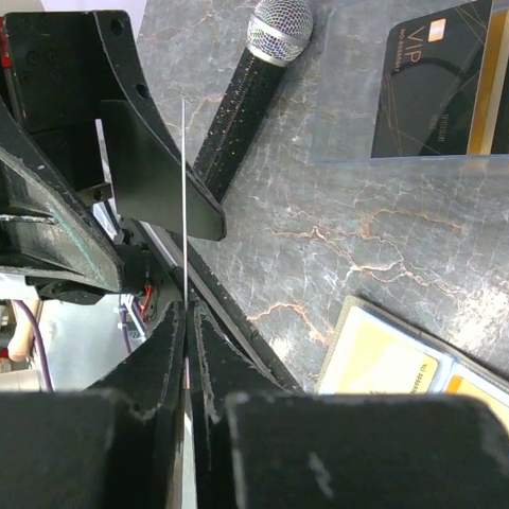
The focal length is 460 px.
the black credit card at pixel (436, 42) left/right from fingers	right: 13.8 centimeters
the card holder at pixel (383, 349) left/right from fingers	right: 12.5 centimeters
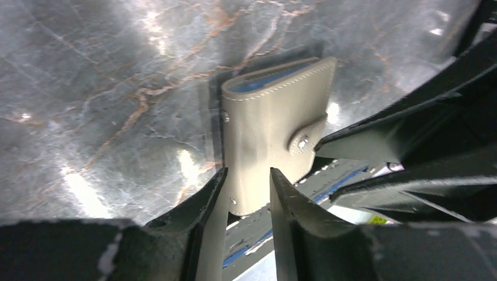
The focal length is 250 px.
the card holder at pixel (275, 98) left/right from fingers	right: 1.4 centimeters
